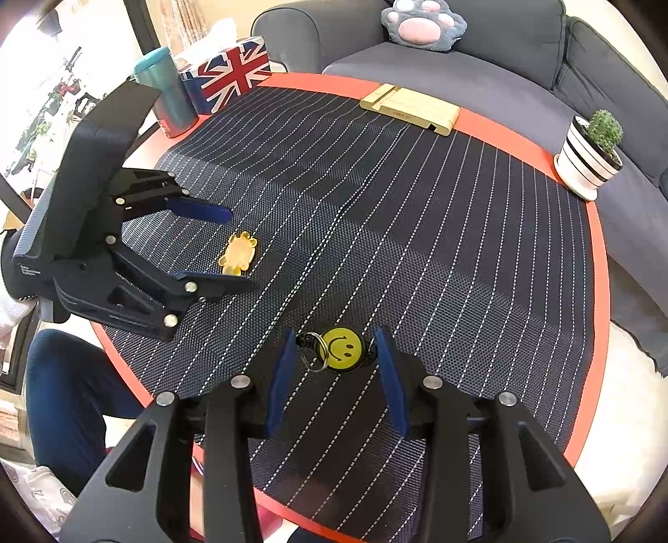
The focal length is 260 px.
### I'd like the distance from the camera to the Union Jack tissue box. (Unit: cm) A rough figure will do. Reply in plain English.
32 centimeters from the camera.

### What distance is the yellow smiley from the camera at? (Unit: cm) A rough figure will do. Reply in plain English.
Estimated at 12 centimeters.

